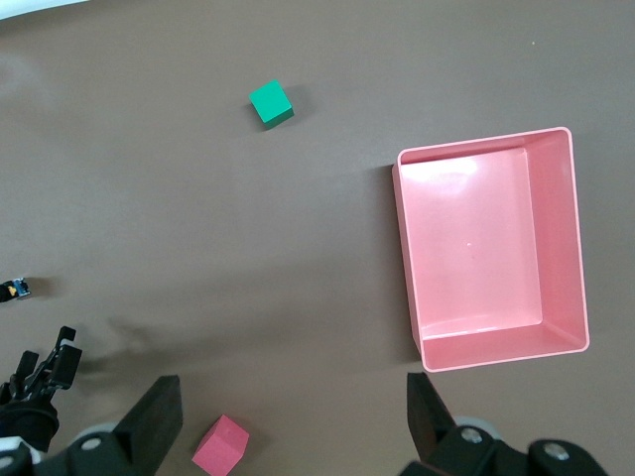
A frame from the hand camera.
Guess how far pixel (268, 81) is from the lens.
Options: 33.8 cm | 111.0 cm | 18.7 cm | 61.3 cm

61.3 cm

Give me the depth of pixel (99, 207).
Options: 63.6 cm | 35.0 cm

63.6 cm

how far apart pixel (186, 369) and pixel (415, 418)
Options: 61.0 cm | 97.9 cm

61.0 cm

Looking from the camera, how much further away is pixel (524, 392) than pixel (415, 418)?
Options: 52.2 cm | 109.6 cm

52.2 cm

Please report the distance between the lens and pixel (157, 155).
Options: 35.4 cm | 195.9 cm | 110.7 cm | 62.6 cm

62.6 cm

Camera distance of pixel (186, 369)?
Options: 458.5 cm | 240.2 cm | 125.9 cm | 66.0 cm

66.0 cm

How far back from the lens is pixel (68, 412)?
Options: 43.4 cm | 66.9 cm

66.9 cm

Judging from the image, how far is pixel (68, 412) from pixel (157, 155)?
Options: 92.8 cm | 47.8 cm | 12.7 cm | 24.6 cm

47.8 cm

